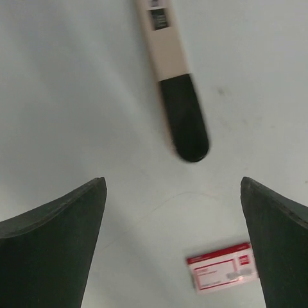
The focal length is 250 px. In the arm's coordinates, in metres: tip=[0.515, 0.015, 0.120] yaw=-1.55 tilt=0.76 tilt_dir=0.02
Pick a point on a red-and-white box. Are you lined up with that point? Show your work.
Red-and-white box: pixel (223, 274)
Spot straight below the gripper: (171, 151)
Gap right in the image ≈ 0.057 m
Gap up in the image ≈ -0.139 m
Image right, in the arm's axes = (cos(yaw), sin(yaw)) = (cos(-1.55), sin(-1.55)) = (0.021, -1.000)
Image up, in the arm's axes = (-sin(yaw), cos(yaw)) = (1.000, 0.021)
Move = gap right * image right + gap up * image up = 0.057 * (0.021, -1.000) + (-0.139) * (1.000, 0.021) = (-0.138, -0.060) m
Goal = tip + move = (0.515, 0.015) + (-0.138, -0.060) = (0.377, -0.045) m
Distance to move = sqrt((-0.138)^2 + (-0.060)^2) = 0.150 m
Lined up (within 0.02 m)? 0.150 >= 0.02, so no
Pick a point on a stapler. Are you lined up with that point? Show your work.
Stapler: pixel (175, 83)
Spot straight below the gripper: (171, 151)
Gap right in the image ≈ 0.004 m
Gap up in the image ≈ 0.063 m
Image right, in the arm's axes = (cos(yaw), sin(yaw)) = (cos(-1.55), sin(-1.55)) = (0.021, -1.000)
Image up, in the arm's axes = (-sin(yaw), cos(yaw)) = (1.000, 0.021)
Move = gap right * image right + gap up * image up = 0.004 * (0.021, -1.000) + 0.063 * (1.000, 0.021) = (0.063, -0.003) m
Goal = tip + move = (0.515, 0.015) + (0.063, -0.003) = (0.578, 0.012) m
Distance to move = sqrt(0.063^2 + (-0.003)^2) = 0.063 m
Lined up (within 0.02 m)? 0.063 >= 0.02, so no
